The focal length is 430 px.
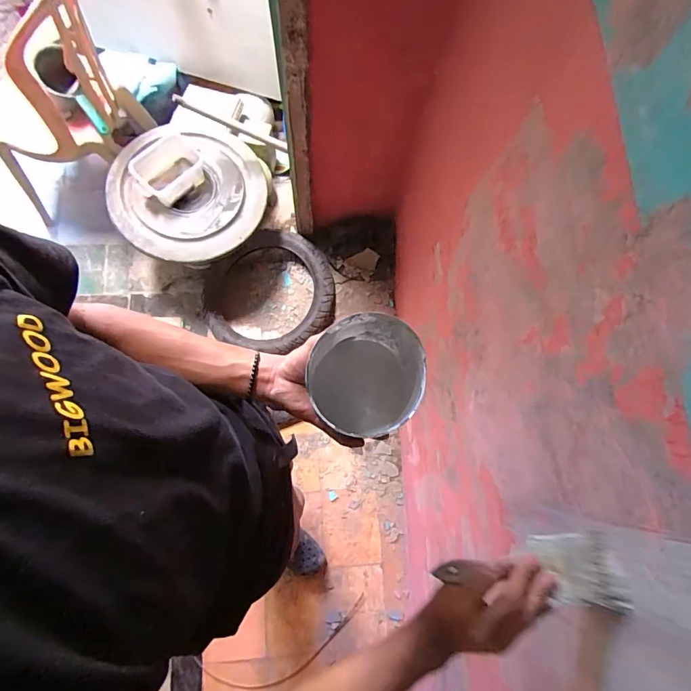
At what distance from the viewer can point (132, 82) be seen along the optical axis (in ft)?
5.448

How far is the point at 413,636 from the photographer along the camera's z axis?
0.491 meters

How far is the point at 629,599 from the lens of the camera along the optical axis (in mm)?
417

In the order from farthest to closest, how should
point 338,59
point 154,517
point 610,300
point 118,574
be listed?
point 338,59
point 610,300
point 154,517
point 118,574

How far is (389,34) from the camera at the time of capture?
1.021 m

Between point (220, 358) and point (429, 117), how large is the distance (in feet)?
3.227

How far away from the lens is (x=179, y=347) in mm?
514

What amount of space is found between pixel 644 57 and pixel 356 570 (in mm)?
1572

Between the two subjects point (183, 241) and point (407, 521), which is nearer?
point (183, 241)

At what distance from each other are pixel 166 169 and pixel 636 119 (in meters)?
1.435

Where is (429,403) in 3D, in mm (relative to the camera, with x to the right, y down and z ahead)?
(229, 157, 1171)

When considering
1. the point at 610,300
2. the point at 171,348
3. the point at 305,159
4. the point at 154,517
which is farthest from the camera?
the point at 305,159

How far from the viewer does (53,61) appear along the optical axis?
1.306m

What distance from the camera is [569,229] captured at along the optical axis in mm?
492

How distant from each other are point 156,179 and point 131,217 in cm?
17.4

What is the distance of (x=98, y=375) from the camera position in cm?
30.5

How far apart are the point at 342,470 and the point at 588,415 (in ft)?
3.989

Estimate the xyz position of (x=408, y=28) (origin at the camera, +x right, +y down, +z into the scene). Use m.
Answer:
(0.146, -0.728, 0.991)

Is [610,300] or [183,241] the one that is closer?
[610,300]

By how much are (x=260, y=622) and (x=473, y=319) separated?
1.321 m

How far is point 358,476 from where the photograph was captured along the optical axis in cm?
158.8

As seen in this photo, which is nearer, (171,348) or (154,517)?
(154,517)

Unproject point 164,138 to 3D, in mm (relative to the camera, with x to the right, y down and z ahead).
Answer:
(-598, -683, 1422)
